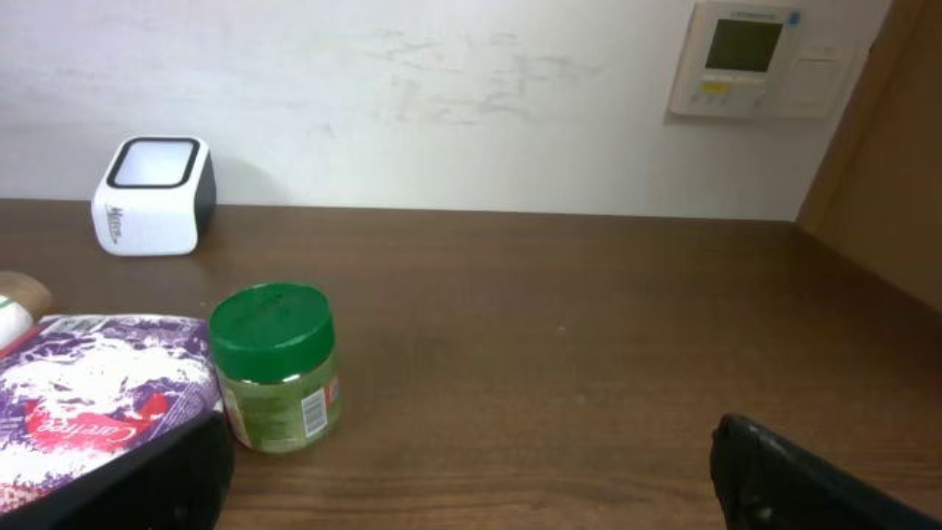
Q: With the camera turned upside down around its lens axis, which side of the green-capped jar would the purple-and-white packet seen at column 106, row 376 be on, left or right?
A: right
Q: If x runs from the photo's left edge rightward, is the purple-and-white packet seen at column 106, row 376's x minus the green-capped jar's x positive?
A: no
